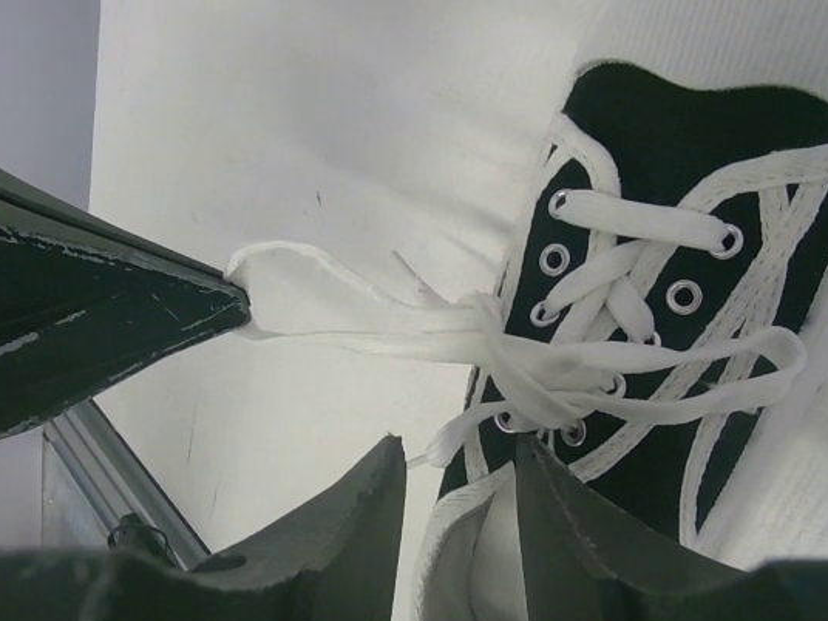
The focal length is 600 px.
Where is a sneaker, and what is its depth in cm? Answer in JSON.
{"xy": [729, 189], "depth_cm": 14.0}
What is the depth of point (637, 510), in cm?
15.3
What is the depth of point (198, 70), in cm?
36.2
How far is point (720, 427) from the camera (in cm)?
14.7
